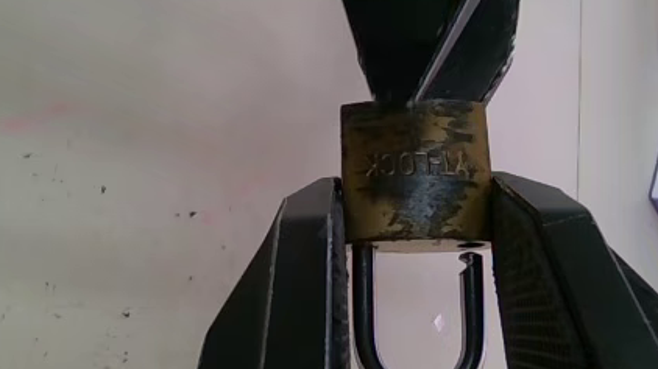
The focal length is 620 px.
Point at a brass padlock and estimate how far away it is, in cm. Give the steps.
Position in the image: (415, 159)
Edges: (343, 175), (490, 175)
Apparent size = 490 - 343 = 147 px
Physical size ≈ 2.2 cm
Depth = focal length × physical size / apparent size = 620 × 2.2 / 147 = 9.3 cm
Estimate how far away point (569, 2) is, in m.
0.305
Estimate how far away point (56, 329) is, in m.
0.134
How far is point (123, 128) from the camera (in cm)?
14.8
